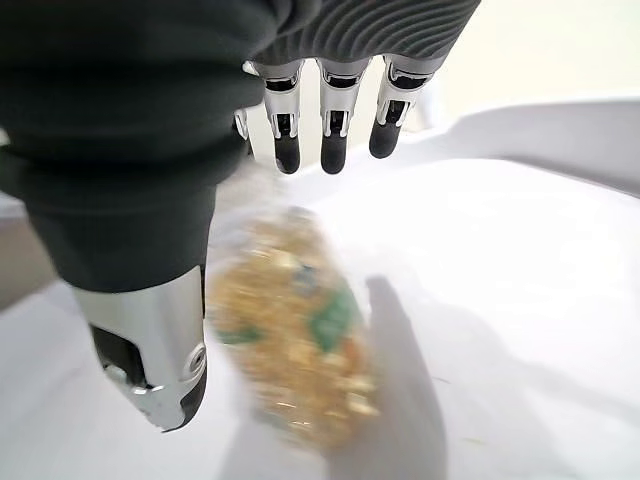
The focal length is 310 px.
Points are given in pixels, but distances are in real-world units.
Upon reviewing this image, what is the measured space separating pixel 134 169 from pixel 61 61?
1.6 centimetres

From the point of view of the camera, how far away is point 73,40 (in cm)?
3.9

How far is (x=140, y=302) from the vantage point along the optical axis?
0.062 m

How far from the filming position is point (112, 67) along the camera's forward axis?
0.136 feet

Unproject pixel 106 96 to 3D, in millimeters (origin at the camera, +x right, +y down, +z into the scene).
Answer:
(-29, -20, 43)

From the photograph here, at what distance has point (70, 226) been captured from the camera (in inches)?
2.02

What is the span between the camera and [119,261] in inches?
2.21

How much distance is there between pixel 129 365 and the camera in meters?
0.069

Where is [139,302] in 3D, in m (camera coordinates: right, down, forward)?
(-0.035, 0.012, 0.062)

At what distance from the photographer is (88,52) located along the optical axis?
0.131ft

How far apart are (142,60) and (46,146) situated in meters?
0.019

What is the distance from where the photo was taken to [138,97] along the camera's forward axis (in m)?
0.044

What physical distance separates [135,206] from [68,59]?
0.070 feet

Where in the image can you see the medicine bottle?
(300, 331)
